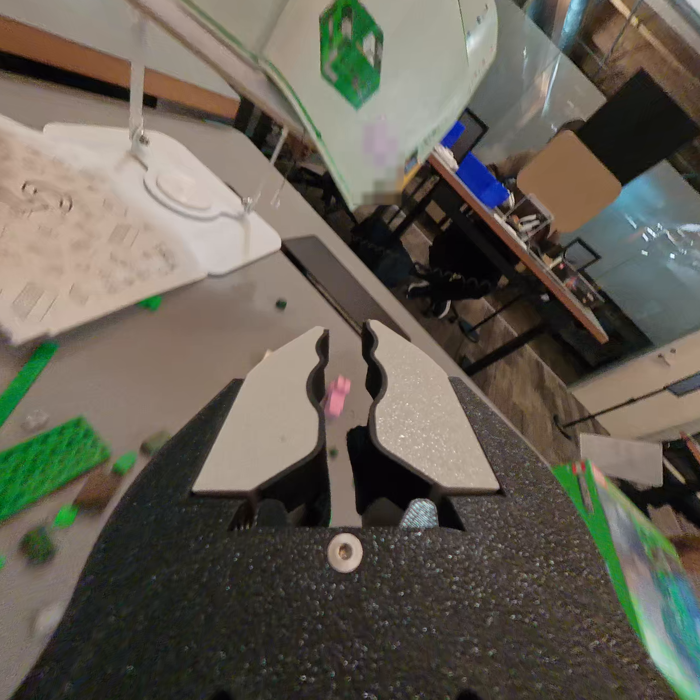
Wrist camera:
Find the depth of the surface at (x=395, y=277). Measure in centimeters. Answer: The camera depth at the surface at (x=395, y=277) is 215.2 centimetres.
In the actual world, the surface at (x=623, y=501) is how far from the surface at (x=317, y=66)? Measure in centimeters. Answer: Going straight from the surface at (x=623, y=501) to the surface at (x=317, y=66) covers 68.9 centimetres.
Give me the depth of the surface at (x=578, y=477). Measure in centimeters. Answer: Along the camera's viewing axis, the surface at (x=578, y=477) is 46.7 centimetres out.
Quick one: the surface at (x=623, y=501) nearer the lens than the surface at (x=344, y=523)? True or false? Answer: False
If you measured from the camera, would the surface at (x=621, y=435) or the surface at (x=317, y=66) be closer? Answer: Weighing the surface at (x=621, y=435) against the surface at (x=317, y=66) for camera distance, the nearer is the surface at (x=317, y=66).
